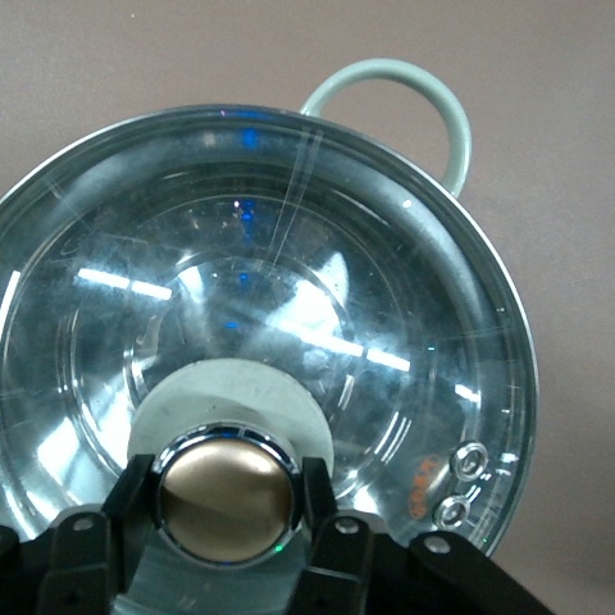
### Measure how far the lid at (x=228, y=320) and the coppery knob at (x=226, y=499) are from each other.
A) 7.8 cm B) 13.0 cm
A

